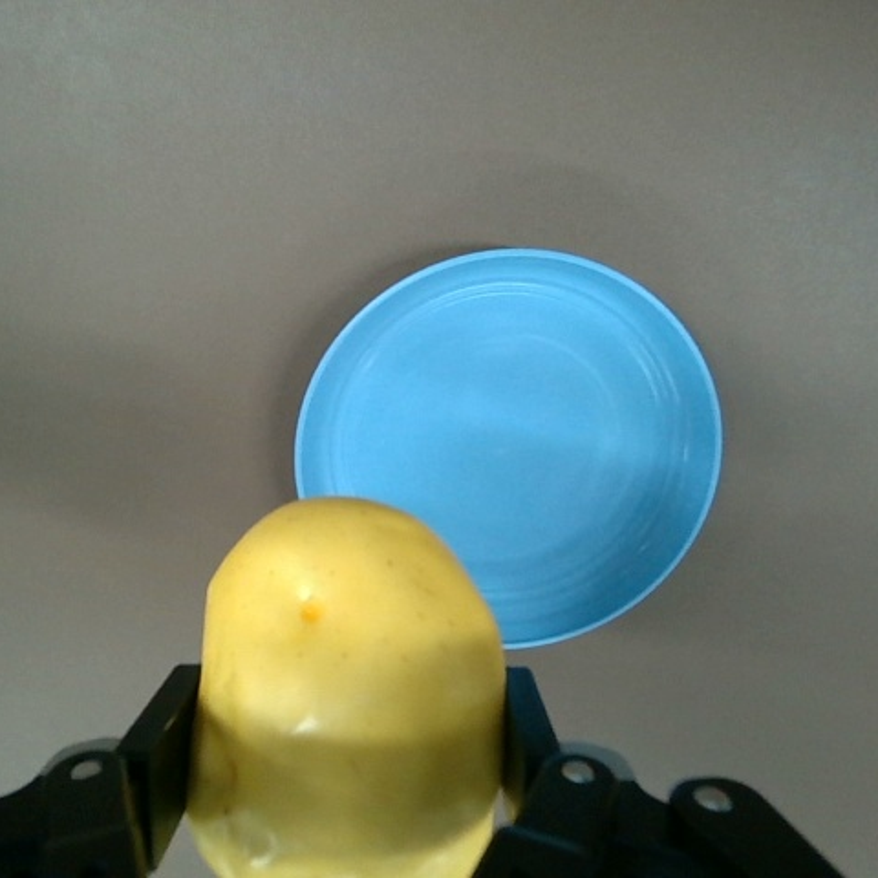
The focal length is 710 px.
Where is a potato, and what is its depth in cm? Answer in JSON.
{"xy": [352, 681], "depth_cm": 12.4}
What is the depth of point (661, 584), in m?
0.376
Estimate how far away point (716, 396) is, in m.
0.318
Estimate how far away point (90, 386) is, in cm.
34.4
